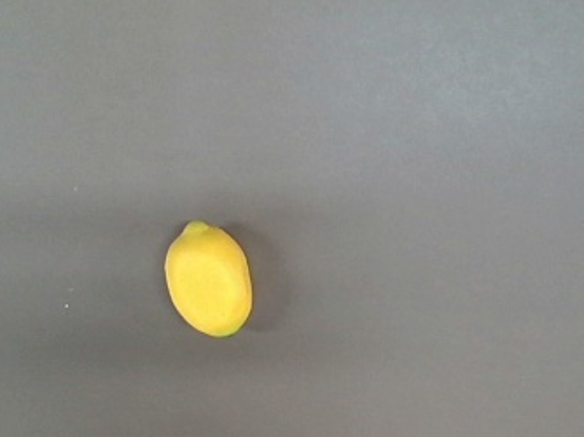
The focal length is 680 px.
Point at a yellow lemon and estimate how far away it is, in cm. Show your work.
Location: (207, 264)
Opposite edges: (198, 221), (217, 335)
Apparent size = √((217 - 198)² + (335 - 221)²) = 116 px
Actual size ≈ 8.8 cm
Distance from the camera = focal length · actual size / apparent size = 680 · 8.8 / 116 = 51.6 cm
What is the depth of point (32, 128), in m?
0.528
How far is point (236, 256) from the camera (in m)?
0.515
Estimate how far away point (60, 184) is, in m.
0.540
